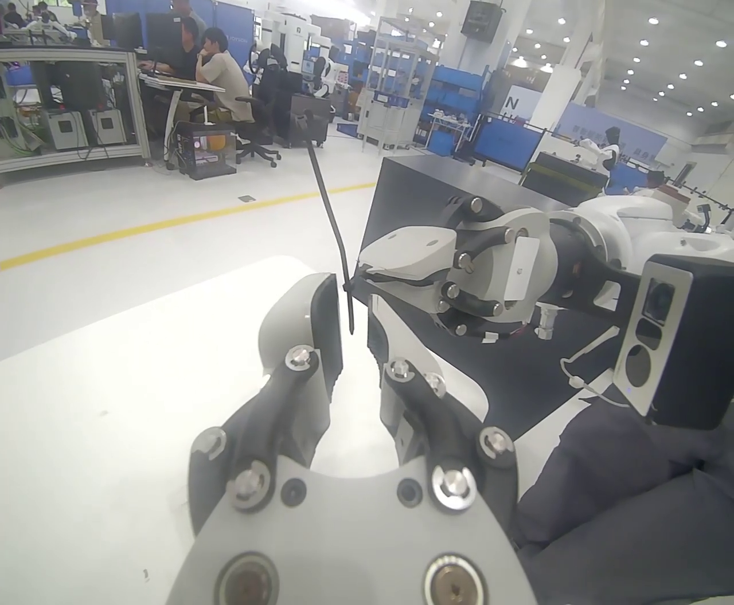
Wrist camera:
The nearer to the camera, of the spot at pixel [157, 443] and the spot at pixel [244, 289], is the spot at pixel [157, 443].
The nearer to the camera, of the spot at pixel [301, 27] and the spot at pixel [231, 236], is the spot at pixel [231, 236].
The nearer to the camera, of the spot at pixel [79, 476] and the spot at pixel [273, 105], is the spot at pixel [79, 476].
